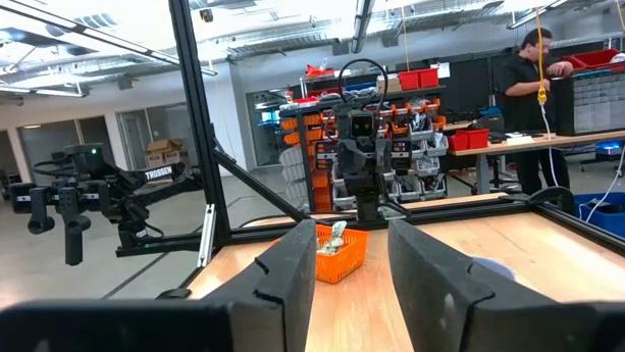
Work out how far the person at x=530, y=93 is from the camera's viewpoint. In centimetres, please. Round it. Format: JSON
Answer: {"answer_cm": 227}
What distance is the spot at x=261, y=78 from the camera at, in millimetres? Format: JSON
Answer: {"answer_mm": 5169}
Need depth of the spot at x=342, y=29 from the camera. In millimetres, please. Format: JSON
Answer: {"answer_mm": 4794}
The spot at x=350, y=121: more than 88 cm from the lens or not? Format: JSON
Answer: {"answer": false}
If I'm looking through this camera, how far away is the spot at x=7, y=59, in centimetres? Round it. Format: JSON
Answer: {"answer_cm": 432}
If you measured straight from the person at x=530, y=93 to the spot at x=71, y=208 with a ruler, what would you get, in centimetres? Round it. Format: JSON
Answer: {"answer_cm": 266}
